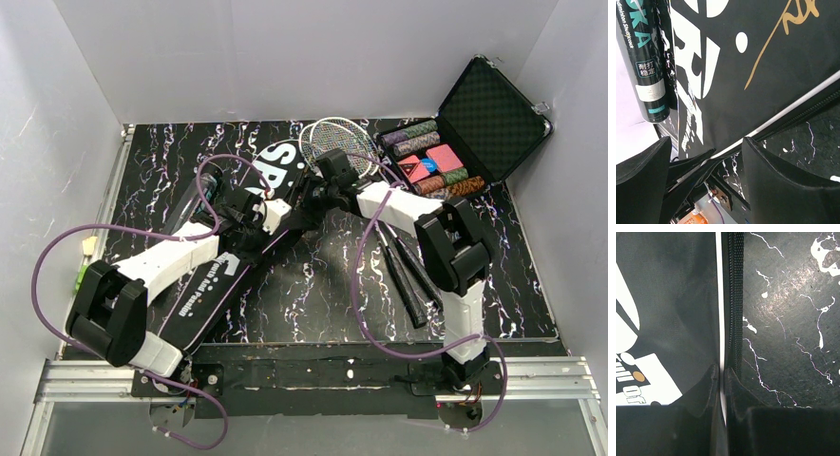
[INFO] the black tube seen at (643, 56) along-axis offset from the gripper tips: 21 cm
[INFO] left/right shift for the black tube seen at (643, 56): 11 cm to the left
